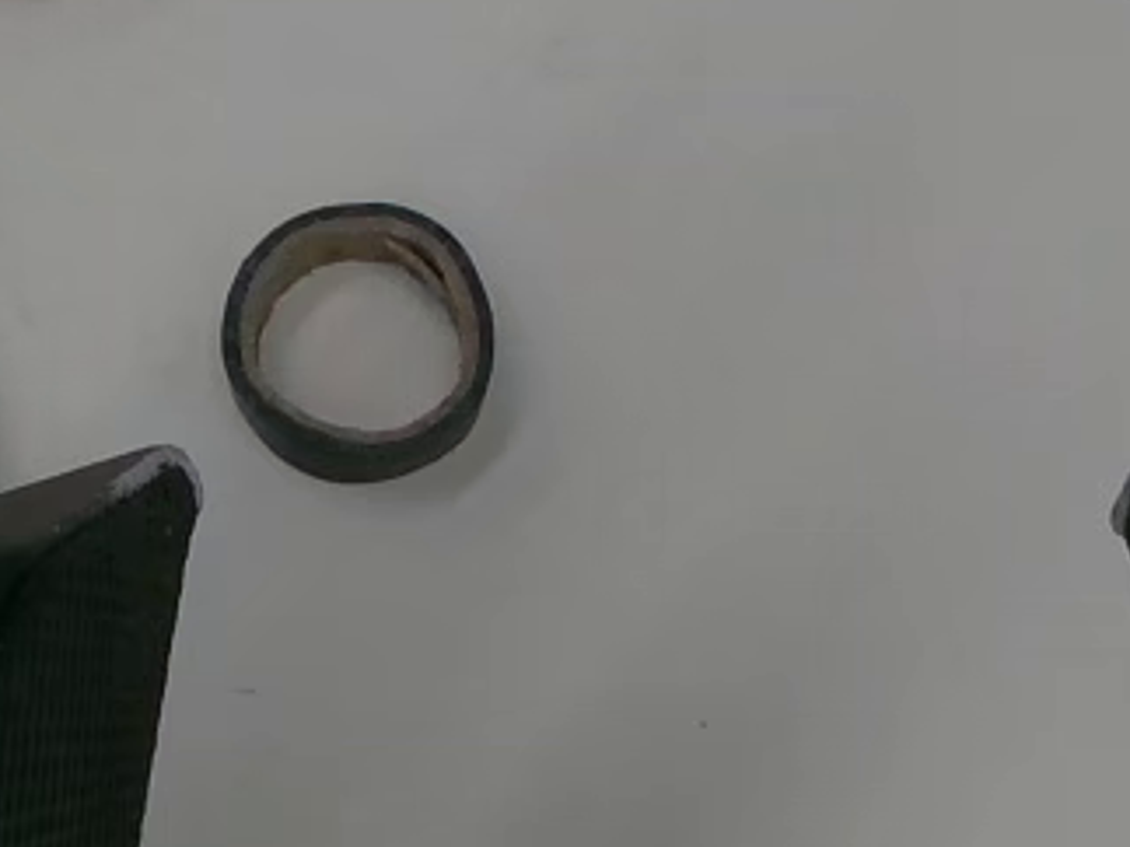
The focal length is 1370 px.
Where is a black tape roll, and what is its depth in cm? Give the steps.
Pixel: (334, 236)
Edge pixels: (356, 204), (356, 481)
Size in pixels = 481 - 204 = 277 px
Real size ≈ 4.4 cm
Depth = focal length · real size / size in pixels = 1370 · 4.4 / 277 = 21.8 cm
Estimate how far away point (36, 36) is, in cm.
22.4
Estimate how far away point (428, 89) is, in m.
0.23
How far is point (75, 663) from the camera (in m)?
0.08
